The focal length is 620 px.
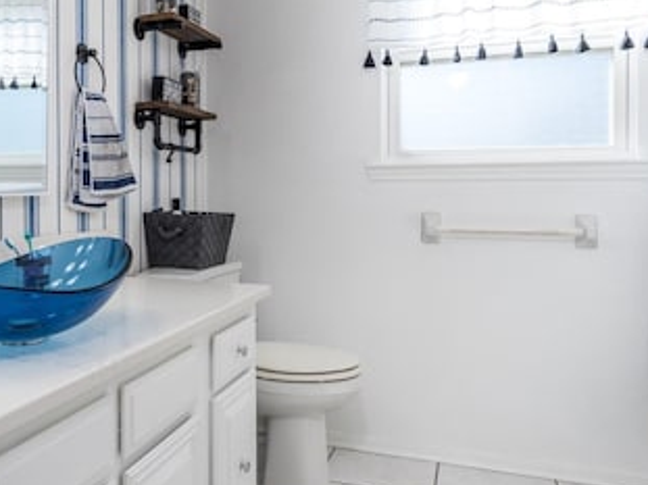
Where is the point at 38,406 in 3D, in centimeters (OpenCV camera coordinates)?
(-42, 24, 88)

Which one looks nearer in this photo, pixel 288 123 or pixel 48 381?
pixel 48 381

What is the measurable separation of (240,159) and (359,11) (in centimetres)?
80

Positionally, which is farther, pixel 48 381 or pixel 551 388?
pixel 551 388

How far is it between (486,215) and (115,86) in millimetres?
1472

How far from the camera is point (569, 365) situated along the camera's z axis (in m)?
2.47

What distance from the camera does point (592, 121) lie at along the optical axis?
2.43m

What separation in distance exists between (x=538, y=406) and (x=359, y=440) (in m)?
0.71

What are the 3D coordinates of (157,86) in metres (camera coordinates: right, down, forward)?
(-0.63, -0.59, 2.22)

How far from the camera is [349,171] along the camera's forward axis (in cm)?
260

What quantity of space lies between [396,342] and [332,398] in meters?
0.54

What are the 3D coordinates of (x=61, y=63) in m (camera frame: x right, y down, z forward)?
(-0.79, -0.54, 1.74)

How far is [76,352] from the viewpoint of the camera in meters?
1.11

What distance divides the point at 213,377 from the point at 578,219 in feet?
4.98

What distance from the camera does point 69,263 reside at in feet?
5.19

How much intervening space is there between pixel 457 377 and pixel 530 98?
3.67 ft

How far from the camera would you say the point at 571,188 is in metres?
2.41

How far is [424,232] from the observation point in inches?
100

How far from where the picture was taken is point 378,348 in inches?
104

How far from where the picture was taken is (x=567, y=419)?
8.16ft
